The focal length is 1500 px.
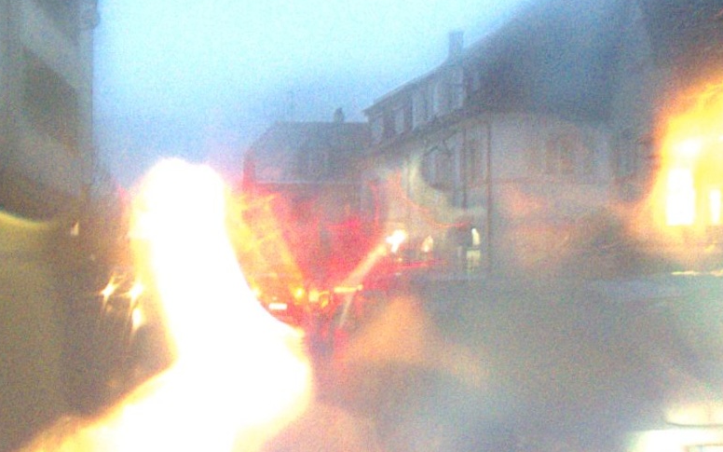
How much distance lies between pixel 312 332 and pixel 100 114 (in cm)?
1163

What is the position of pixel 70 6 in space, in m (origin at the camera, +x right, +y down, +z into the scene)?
(-8.82, -6.31, 45.32)

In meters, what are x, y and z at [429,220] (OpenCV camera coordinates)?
(2.88, -0.23, 64.21)

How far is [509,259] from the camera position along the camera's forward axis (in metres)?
57.6

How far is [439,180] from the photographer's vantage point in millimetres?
65542

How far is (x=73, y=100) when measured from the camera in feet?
148

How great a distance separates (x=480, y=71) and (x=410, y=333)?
37.2m

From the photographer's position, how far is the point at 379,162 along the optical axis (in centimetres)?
7512

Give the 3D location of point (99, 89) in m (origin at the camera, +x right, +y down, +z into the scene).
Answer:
(-8.98, -4.45, 51.30)

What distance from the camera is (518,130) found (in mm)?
57980

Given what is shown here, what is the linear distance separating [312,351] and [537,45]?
1899 centimetres

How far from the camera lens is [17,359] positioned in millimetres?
26997

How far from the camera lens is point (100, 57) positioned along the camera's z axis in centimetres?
5118

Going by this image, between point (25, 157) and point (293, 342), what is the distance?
12830 mm

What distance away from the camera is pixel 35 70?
1421 inches

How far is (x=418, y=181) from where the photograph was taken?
225 feet

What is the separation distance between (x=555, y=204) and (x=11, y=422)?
113 ft

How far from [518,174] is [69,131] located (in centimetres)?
1945
